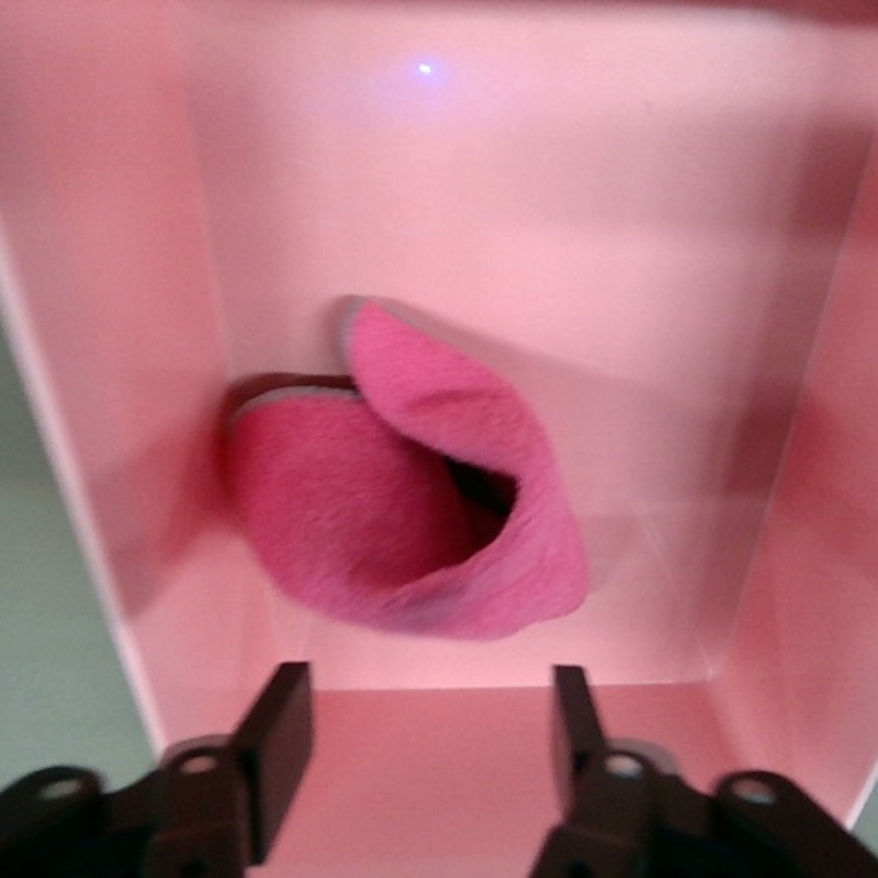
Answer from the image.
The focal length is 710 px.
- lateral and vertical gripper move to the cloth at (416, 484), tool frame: left 1.2 centimetres, up 3.6 centimetres
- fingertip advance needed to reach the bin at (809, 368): 11.7 centimetres
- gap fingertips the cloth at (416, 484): 9.5 centimetres
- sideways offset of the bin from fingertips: right 13.7 centimetres
